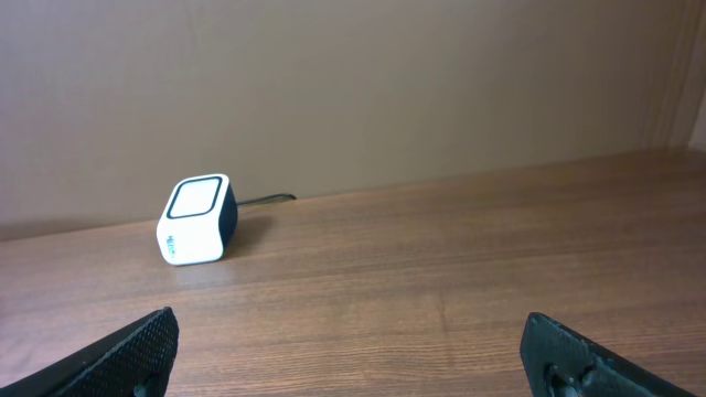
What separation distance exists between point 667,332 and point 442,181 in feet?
1.212

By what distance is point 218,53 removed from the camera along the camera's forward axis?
21.21 inches

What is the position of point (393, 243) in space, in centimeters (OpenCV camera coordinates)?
(5.6, 6.0, 46.6)

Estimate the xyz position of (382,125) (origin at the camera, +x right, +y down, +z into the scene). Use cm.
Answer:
(5.3, -11.7, 58.4)

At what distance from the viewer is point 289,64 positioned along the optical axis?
544mm

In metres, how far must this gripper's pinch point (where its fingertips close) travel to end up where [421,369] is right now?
0.228

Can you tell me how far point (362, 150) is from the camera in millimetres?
604

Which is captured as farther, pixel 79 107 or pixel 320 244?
pixel 79 107

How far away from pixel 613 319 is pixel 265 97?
518mm

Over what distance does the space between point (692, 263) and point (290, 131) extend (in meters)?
0.528

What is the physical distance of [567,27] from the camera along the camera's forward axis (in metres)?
0.516

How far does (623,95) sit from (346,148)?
0.445 m

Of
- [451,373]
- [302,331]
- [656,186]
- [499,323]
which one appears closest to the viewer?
[451,373]

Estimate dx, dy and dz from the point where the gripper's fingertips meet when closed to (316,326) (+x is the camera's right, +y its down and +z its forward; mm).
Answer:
(-33, 93, 256)

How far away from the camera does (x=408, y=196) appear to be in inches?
22.91

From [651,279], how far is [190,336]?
45.7cm

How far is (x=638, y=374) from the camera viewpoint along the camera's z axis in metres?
0.062

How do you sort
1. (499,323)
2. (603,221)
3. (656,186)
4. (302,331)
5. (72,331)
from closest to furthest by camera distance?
1. (499,323)
2. (302,331)
3. (72,331)
4. (603,221)
5. (656,186)

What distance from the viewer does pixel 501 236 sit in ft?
1.448

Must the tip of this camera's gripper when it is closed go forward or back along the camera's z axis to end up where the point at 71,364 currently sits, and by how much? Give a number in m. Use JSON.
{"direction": "back", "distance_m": 0.031}

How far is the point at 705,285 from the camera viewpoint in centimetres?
32.2

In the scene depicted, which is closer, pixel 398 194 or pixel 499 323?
pixel 499 323

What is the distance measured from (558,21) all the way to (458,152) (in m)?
0.234

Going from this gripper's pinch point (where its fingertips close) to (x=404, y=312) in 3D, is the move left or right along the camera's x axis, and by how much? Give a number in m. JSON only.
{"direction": "right", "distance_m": 0.053}

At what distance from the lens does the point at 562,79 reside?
21.58 inches

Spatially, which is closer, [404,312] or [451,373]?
[451,373]

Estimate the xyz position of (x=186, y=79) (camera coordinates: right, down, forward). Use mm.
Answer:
(-255, -183, 556)
